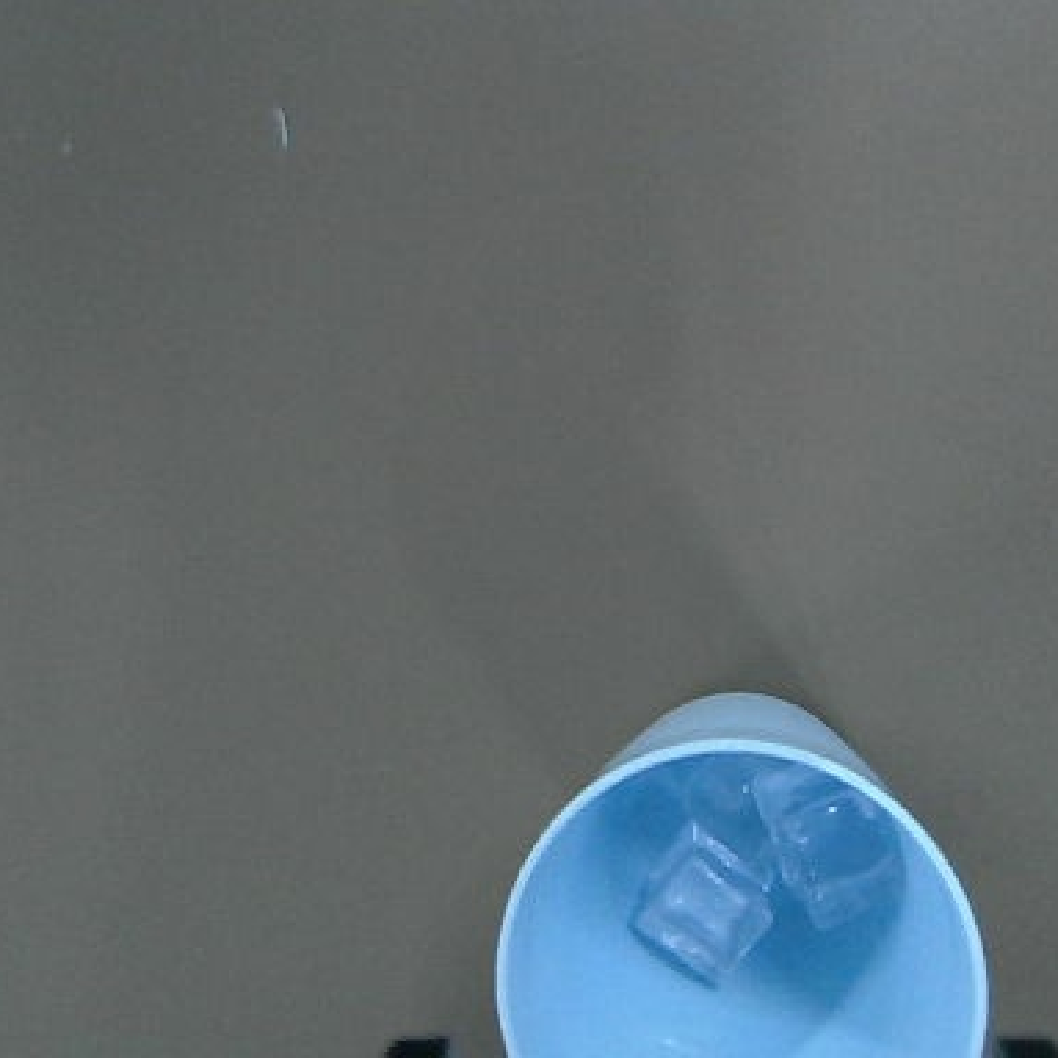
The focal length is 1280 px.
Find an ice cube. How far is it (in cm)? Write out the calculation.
Pixel: (705, 899)
Opposite edges: (655, 870), (752, 943)
Size in the image = sqrt((752 - 655)**2 + (943 - 870)**2) = 121 px
Actual size ~ 2.5 cm
Depth = focal length * actual size / size in the image = 1280 * 2.5 / 121 = 26.4 cm
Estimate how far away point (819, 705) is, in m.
0.278
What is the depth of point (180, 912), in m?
0.294
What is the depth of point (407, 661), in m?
0.289
